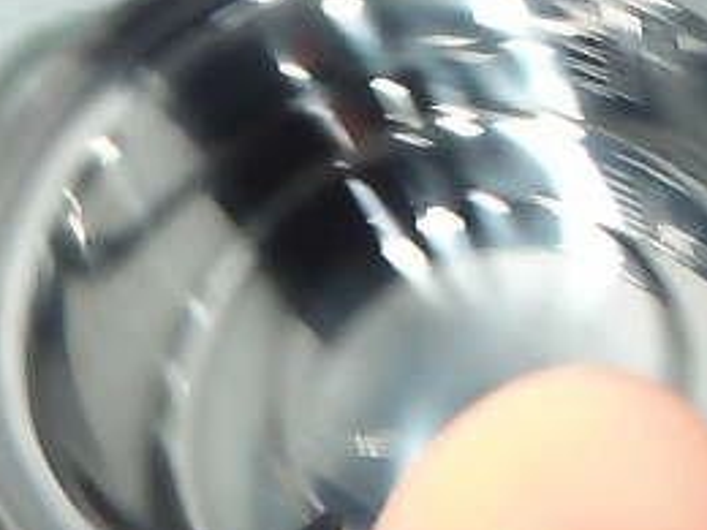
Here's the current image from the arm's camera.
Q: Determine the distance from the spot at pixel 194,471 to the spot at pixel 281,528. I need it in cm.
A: 3.2 centimetres
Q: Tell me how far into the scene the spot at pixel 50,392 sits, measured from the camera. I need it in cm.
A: 34.5 centimetres
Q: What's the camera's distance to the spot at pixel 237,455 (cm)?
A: 40.0 centimetres
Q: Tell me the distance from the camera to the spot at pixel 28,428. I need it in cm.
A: 32.6 centimetres
